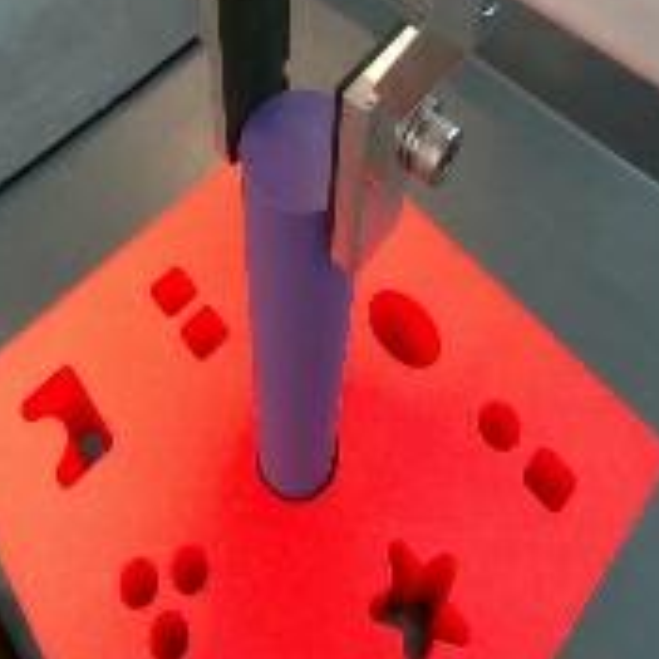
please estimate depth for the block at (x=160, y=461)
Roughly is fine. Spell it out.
Twenty-five centimetres
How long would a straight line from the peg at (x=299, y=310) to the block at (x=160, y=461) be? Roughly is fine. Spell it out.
Twelve centimetres
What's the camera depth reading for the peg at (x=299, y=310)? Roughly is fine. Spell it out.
Sixteen centimetres
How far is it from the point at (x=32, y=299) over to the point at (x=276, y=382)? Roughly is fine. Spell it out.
Twenty-two centimetres
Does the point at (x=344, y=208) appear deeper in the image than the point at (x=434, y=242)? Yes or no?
No
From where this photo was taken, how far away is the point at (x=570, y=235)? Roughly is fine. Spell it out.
Thirty-eight centimetres
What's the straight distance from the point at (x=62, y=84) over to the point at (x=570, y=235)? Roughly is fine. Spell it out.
Thirty-four centimetres
